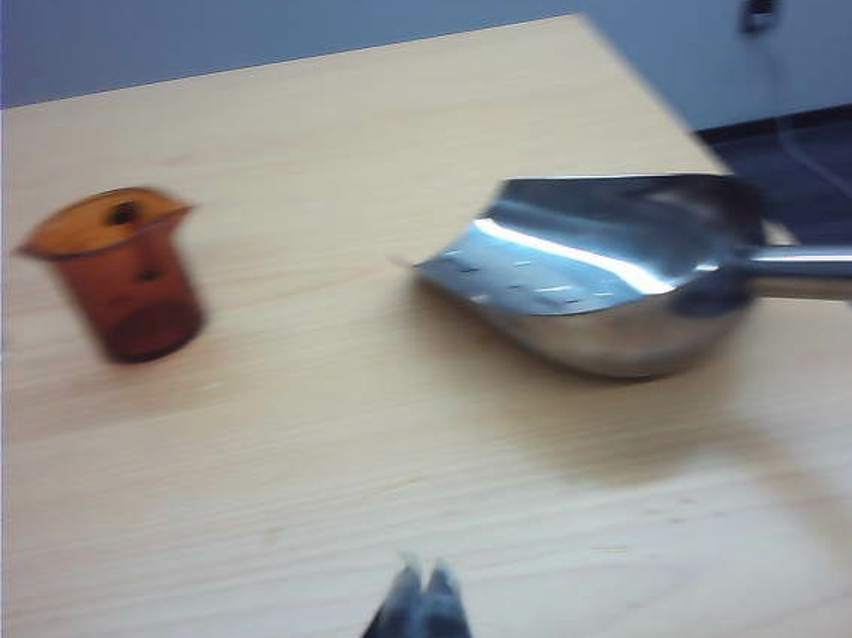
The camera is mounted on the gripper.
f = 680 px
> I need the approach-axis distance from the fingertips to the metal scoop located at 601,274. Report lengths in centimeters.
21.8 cm.
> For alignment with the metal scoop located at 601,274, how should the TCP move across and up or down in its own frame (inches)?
2.2 in right, 2.6 in down.
